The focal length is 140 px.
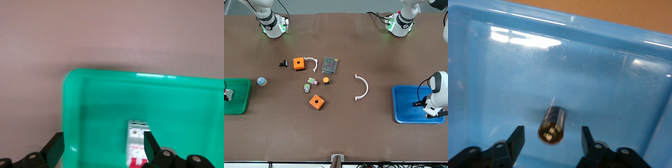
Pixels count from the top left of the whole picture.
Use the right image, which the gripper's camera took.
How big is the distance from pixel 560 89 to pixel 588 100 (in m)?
0.04

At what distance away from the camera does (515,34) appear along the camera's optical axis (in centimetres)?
17.2

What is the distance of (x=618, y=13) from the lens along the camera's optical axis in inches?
6.28

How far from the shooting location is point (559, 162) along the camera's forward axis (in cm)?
21.9

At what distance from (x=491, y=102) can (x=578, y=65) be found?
0.14 meters

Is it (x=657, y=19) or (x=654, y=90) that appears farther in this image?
(x=654, y=90)

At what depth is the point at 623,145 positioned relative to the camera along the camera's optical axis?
0.668ft

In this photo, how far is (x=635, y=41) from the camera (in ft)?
0.49

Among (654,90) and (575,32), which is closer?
(575,32)

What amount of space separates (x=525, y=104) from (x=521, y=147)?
2.53 inches

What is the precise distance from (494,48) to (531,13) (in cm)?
7.2

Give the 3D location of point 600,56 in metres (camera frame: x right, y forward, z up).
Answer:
(0.050, 0.173, 0.037)

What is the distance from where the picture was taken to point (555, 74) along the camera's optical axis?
7.18 inches

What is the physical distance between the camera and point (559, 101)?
0.630ft

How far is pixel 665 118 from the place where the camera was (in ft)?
0.61

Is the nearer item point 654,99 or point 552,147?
point 654,99

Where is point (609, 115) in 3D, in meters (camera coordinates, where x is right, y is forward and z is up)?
(0.069, 0.192, -0.042)
